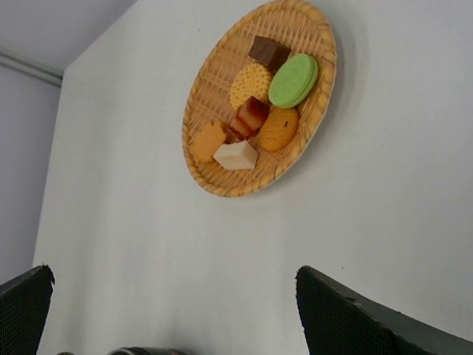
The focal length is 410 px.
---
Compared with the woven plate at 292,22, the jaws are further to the left in the image.
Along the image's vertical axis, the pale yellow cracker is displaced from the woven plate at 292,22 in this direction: down.
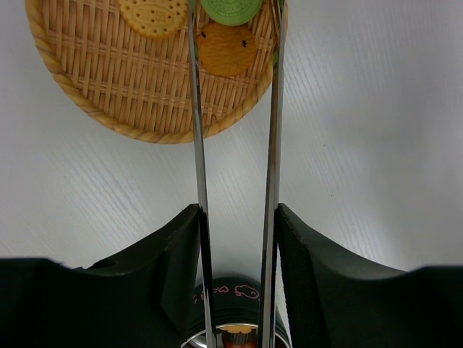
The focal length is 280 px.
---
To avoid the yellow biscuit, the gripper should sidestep right.
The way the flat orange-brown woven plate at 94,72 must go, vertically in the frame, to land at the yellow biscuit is up.
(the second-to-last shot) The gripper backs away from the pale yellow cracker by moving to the left.
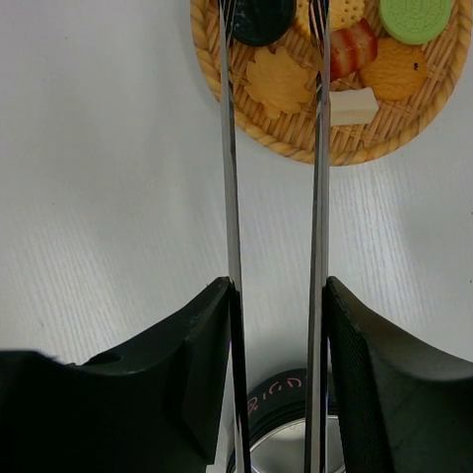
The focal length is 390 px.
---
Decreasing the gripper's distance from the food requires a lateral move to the right.
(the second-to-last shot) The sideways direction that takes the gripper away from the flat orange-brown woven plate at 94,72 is right.
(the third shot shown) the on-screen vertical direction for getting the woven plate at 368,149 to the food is up
